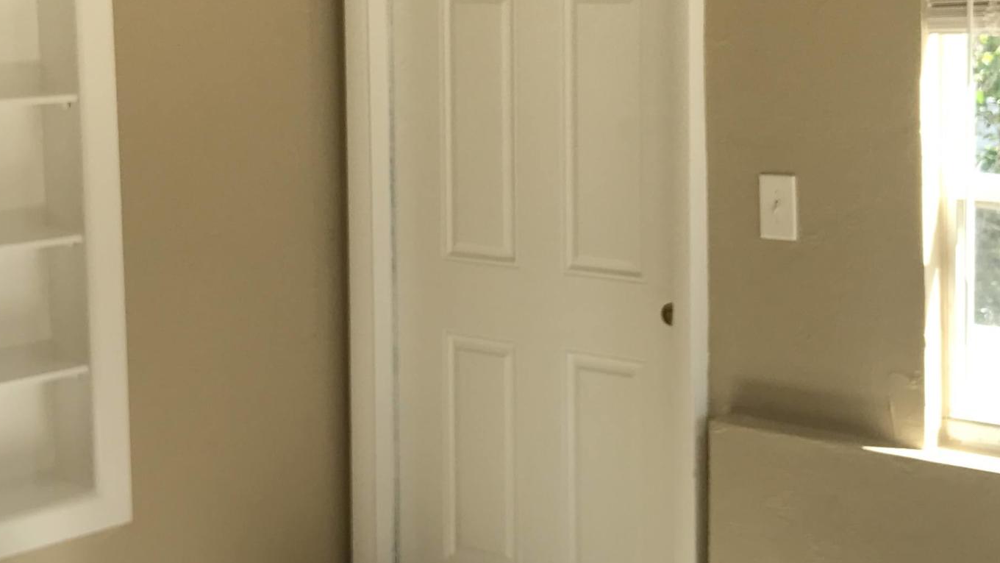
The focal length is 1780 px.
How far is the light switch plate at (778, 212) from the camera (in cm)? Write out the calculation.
Edges: (777, 174), (779, 241)
Actual size ≈ 13.1 cm
Apparent size = √((779 - 777)² + (241 - 174)²) = 67 px
Depth = focal length × actual size / apparent size = 1780 × 13.1 / 67 = 348.0 cm
